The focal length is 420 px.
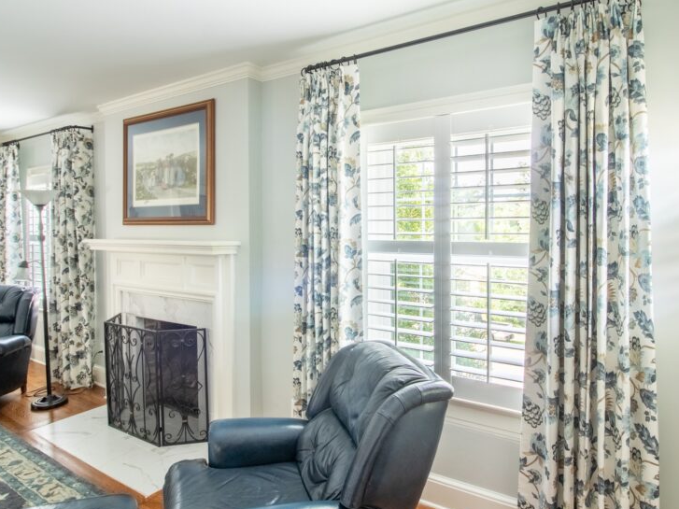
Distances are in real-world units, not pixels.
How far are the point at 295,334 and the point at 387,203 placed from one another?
39.5 inches

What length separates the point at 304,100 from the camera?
8.70ft

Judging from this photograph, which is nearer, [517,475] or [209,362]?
[517,475]

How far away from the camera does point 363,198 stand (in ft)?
8.40

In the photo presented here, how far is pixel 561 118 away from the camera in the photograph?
173cm

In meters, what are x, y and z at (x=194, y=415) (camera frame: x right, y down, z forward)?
(-1.06, 1.19, 3.28)

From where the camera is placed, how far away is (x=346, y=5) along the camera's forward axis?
2118 mm

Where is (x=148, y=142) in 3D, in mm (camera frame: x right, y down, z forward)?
(-1545, -924, 3571)

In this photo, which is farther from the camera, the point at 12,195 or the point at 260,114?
the point at 12,195

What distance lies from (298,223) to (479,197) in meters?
1.13

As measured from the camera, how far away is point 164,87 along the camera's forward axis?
3.41 m

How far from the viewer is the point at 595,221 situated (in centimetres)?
167

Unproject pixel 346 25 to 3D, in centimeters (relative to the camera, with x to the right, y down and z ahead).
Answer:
(5, -130, 235)

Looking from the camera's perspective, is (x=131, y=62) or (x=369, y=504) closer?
(x=369, y=504)

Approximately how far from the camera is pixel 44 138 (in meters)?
4.78

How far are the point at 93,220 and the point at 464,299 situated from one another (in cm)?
368

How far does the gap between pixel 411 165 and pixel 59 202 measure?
3636 millimetres

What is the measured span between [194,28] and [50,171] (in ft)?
10.4

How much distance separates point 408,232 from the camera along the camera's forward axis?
7.87 ft

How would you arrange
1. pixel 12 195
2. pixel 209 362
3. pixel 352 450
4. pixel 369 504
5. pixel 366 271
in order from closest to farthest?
pixel 369 504 → pixel 352 450 → pixel 366 271 → pixel 209 362 → pixel 12 195

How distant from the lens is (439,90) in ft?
7.29

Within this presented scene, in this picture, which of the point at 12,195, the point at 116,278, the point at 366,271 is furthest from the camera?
the point at 12,195

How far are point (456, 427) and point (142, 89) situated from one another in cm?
339
